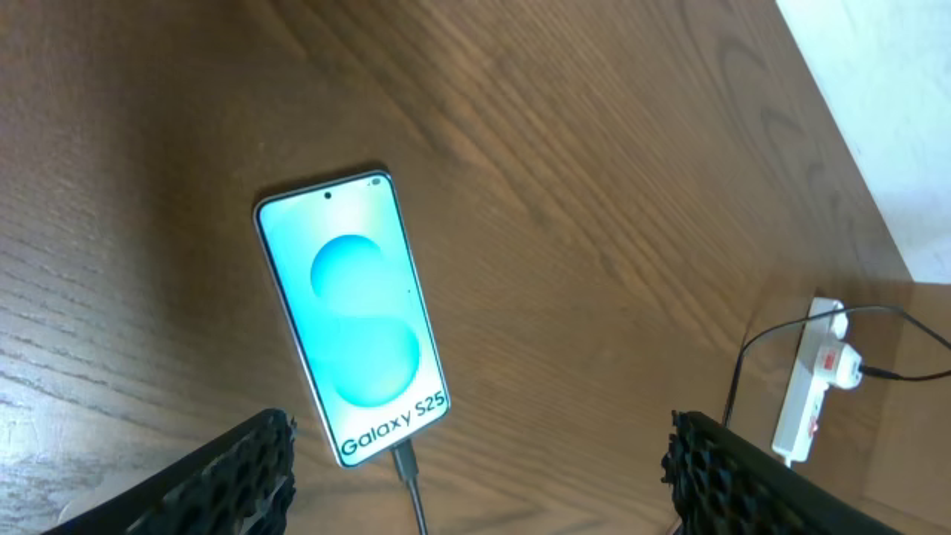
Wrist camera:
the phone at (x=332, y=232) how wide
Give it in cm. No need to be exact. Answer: ~7 cm
